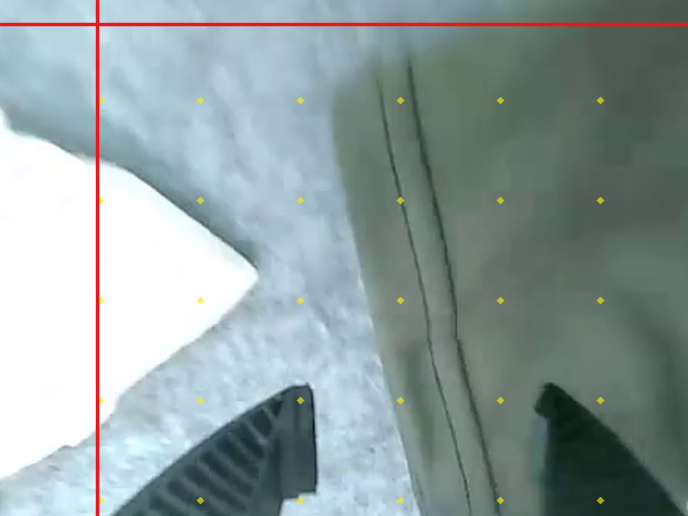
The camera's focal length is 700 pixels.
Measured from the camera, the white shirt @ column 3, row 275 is 13.9 centimeters away.
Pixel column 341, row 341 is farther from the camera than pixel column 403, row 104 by 2.4 centimeters.
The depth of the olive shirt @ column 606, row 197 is 15.1 centimeters.
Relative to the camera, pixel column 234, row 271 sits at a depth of 14.3 centimeters.
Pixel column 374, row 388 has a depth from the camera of 16.9 centimeters.
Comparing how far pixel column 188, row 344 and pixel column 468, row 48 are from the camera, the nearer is pixel column 468, row 48.
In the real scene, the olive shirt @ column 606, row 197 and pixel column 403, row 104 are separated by 4.9 centimeters, point to point.
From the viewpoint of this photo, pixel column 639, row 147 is 14.7 centimeters away.
